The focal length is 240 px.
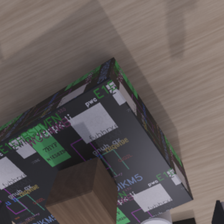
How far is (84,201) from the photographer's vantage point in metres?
0.126

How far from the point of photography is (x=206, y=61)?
156mm

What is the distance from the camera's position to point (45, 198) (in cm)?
16.6

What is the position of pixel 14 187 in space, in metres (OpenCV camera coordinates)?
(-0.063, 0.049, 0.163)

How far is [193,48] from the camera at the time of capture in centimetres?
15.3

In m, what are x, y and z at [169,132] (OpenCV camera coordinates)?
(0.044, 0.016, 0.184)

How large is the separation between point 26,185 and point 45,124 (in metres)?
0.049

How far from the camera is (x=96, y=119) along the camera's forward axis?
0.444 ft

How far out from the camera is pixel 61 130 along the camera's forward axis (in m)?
0.140

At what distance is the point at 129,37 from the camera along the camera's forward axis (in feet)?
0.501

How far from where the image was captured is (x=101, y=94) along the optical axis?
128 millimetres

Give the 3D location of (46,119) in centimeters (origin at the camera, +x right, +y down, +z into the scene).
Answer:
(-3.6, 0.4, 13.7)

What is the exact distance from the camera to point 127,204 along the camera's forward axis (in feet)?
0.542
